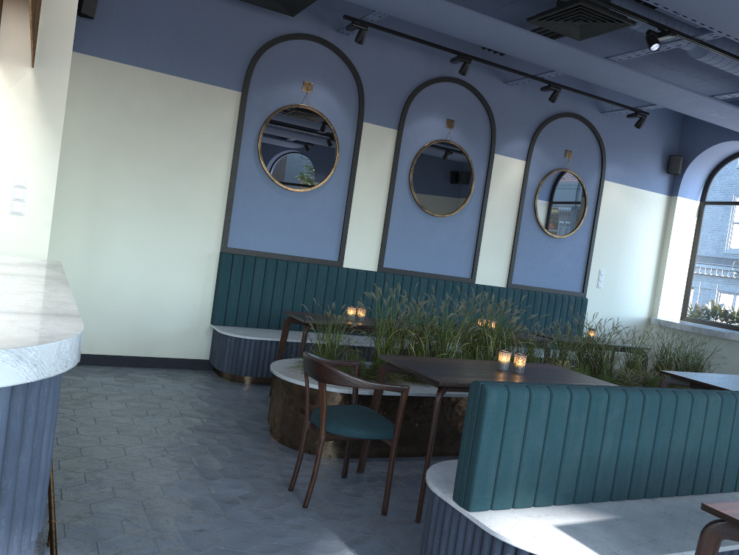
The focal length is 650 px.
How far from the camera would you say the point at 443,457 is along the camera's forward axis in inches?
183

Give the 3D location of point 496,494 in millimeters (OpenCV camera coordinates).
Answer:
(501, 853, 2570)

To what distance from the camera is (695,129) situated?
28.7ft

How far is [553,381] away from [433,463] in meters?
1.06

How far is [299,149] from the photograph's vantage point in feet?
21.3

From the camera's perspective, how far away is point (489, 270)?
7733mm

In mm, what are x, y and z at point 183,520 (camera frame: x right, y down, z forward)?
(-883, 1153, 3096)

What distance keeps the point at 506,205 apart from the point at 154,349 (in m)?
4.27

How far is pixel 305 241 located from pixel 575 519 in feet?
14.8

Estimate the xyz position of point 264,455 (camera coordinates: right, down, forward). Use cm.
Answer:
(-67, 113, 414)

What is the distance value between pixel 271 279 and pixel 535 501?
4212 mm

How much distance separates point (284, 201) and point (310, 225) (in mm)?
373

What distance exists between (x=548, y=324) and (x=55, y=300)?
688cm

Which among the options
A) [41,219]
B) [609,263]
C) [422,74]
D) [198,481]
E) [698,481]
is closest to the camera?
[698,481]

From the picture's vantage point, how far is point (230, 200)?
6228mm

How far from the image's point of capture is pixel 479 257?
7650mm

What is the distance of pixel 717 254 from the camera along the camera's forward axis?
8.83 metres

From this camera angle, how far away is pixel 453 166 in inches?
289

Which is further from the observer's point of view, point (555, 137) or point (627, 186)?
point (627, 186)

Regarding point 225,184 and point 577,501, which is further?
point 225,184

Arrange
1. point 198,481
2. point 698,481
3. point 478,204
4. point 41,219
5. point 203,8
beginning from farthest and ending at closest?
point 478,204 > point 203,8 > point 41,219 > point 198,481 > point 698,481

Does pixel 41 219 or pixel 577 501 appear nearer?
pixel 577 501

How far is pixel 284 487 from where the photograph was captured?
3676 mm
